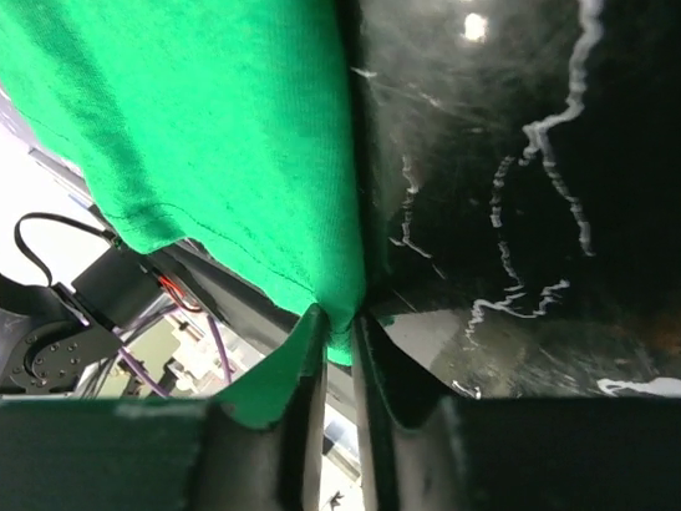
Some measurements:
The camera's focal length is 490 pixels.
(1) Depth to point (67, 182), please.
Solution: 0.532 m
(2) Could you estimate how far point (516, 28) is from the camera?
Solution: 0.048 m
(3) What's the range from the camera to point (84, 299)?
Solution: 0.405 m
